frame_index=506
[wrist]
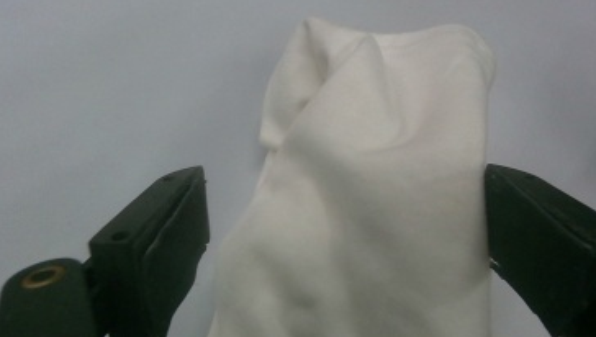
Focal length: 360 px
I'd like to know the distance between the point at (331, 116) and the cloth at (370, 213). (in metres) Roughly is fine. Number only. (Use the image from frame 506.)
0.03
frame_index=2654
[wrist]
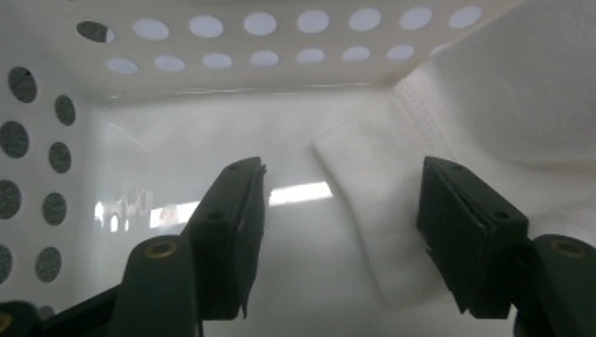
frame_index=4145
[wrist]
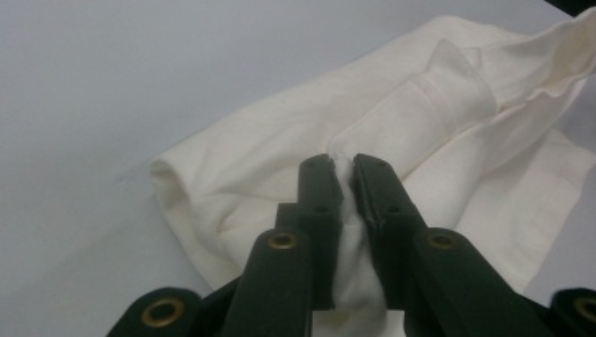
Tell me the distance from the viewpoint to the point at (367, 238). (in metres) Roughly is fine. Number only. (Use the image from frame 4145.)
0.09
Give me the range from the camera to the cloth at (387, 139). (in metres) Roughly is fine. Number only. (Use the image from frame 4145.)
0.16
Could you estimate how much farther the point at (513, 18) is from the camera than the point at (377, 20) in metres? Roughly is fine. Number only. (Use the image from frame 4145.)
0.07
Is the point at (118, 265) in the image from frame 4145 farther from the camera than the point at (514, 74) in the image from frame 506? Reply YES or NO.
NO
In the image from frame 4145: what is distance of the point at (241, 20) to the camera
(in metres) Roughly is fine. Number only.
0.28
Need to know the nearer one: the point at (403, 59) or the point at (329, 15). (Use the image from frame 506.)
point at (403, 59)
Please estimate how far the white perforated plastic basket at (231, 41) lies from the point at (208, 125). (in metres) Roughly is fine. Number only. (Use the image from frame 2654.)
0.03
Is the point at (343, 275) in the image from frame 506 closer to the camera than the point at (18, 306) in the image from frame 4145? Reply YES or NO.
YES
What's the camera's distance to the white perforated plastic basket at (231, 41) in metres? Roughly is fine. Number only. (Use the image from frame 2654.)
0.10
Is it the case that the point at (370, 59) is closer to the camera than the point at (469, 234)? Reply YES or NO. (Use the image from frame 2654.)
NO
